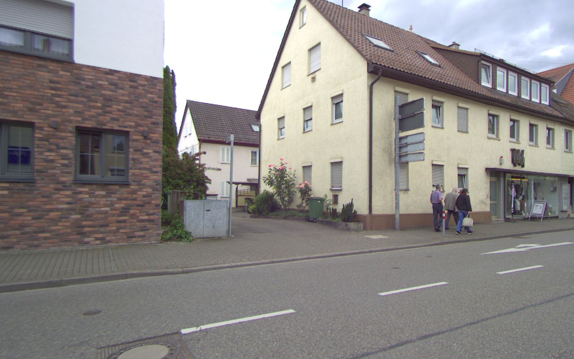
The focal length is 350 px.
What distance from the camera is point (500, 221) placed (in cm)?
1591

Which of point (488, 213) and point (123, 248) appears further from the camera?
point (488, 213)

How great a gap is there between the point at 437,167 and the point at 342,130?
4735 millimetres

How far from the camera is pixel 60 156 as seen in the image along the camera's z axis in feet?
27.1

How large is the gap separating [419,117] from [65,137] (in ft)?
35.5

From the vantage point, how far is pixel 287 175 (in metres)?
17.8

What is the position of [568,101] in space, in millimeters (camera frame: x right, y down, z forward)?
(21746, -5817, 26183)

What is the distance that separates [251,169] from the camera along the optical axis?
31.8 meters

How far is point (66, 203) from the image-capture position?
826 cm

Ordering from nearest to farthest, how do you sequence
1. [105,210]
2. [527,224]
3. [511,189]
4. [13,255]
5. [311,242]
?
[13,255] < [105,210] < [311,242] < [527,224] < [511,189]

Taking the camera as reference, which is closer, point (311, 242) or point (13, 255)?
point (13, 255)

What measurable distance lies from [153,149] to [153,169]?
489 millimetres

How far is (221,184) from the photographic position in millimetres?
30361

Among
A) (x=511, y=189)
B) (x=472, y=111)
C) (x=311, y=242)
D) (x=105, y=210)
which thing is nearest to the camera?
(x=105, y=210)

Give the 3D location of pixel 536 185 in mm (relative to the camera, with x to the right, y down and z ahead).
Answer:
(15761, 368, 21372)

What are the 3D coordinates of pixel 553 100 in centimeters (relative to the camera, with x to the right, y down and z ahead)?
(1835, -522, 2331)

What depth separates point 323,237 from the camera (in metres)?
10.4

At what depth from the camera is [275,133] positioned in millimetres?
19383

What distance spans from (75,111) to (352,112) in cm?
926

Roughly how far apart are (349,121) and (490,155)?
28.2 feet

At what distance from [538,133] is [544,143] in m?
1.14

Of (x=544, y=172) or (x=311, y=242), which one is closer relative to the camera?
(x=311, y=242)

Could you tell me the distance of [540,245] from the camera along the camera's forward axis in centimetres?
987
